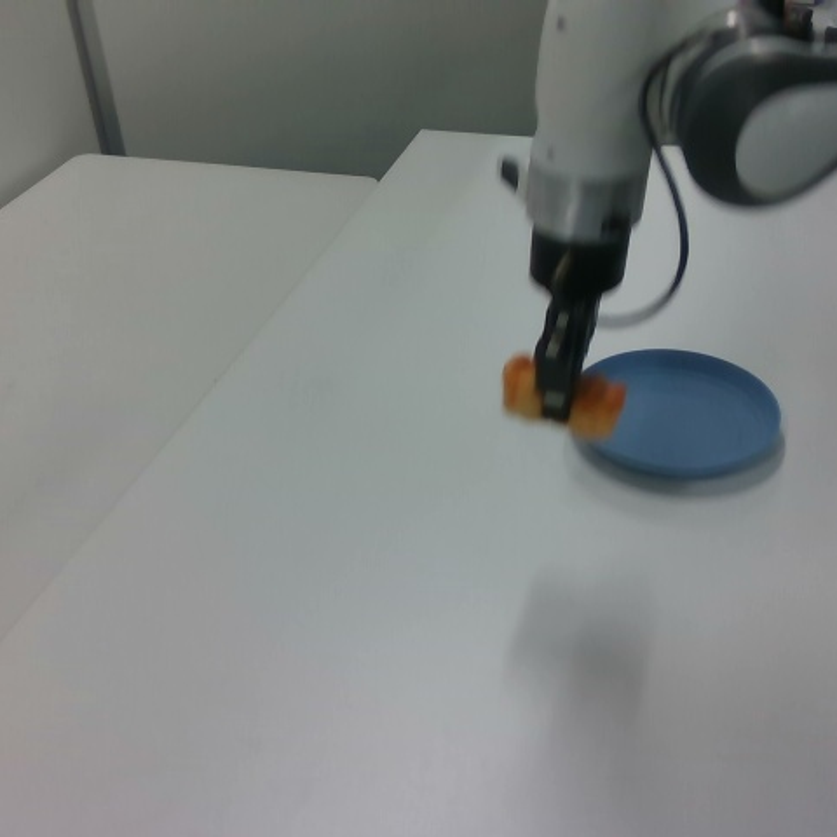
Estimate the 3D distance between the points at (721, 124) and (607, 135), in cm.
9.4
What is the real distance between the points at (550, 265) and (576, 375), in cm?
14.5
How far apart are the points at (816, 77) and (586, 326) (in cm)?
26.4
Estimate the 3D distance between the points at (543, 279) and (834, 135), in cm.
23.8
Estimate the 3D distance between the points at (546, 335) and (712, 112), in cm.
24.8
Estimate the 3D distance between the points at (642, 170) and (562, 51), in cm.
10.9
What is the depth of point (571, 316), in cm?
83.0
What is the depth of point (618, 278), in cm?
82.4
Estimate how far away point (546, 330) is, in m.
0.87
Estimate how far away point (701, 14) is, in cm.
71.7
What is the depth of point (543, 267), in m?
0.82
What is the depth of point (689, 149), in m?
0.68
